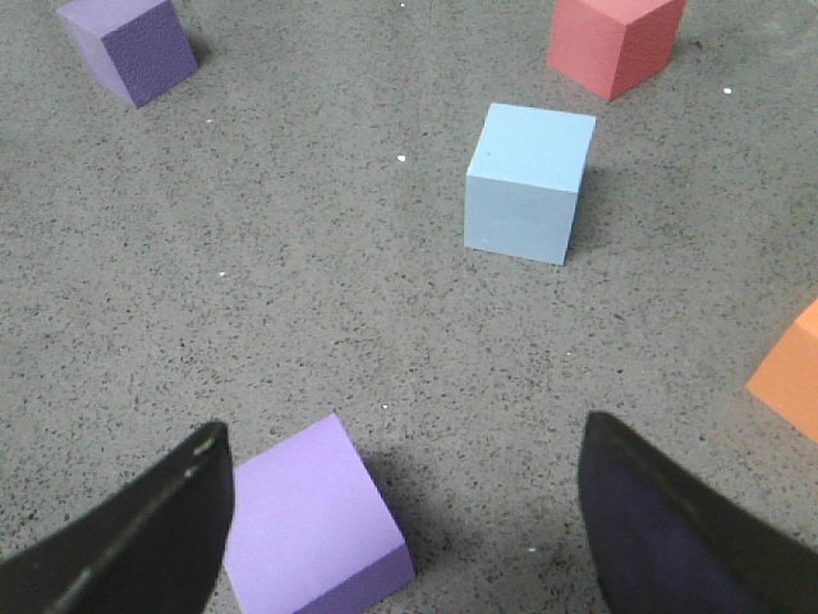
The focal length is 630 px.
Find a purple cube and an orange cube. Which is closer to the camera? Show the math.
Purple cube: at (316, 544), depth ≈ 23.3 cm
Orange cube: at (785, 380), depth ≈ 29.3 cm
Comparison: 23.3 < 29.3
Answer: purple cube
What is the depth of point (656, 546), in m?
0.084
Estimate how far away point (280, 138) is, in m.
0.450
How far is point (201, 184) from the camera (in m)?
0.430
